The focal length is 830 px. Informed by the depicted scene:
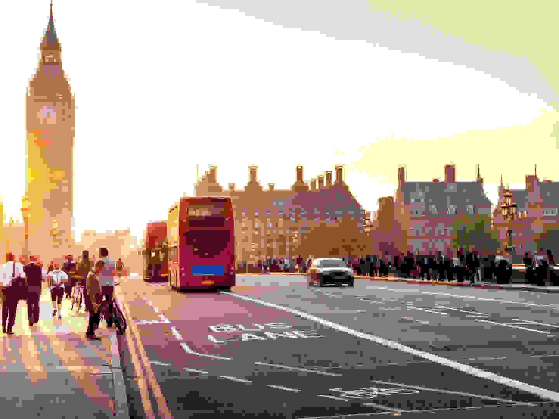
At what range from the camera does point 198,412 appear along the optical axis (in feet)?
30.3

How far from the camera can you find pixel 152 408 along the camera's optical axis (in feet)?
30.7

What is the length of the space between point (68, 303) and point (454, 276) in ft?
104

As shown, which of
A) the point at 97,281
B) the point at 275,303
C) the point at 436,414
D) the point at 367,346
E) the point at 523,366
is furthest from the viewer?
the point at 275,303

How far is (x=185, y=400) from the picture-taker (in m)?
10.0

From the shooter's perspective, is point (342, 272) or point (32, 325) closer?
point (32, 325)

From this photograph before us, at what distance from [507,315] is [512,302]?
6.77 m

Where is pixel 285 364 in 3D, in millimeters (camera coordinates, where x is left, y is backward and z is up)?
(-100, -13105, -2457)

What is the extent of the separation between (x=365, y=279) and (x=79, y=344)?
49.2m

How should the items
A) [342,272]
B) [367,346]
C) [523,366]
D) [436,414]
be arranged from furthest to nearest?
[342,272]
[367,346]
[523,366]
[436,414]

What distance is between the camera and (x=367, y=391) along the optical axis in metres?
10.4

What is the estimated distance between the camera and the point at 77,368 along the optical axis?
12.0m

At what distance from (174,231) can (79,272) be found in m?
15.5

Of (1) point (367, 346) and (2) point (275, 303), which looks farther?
(2) point (275, 303)

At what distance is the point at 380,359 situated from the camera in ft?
44.4

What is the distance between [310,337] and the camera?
17328 millimetres

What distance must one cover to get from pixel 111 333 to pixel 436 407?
33.4 feet

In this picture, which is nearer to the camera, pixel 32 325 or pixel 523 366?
pixel 523 366

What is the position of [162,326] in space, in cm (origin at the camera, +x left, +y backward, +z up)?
(296, -2086, -296)

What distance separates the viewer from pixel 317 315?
23.7 m

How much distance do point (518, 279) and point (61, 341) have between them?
112 ft

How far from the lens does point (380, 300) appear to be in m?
31.5

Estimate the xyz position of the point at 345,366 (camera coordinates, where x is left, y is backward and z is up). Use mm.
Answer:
(-1017, -12862, -2424)
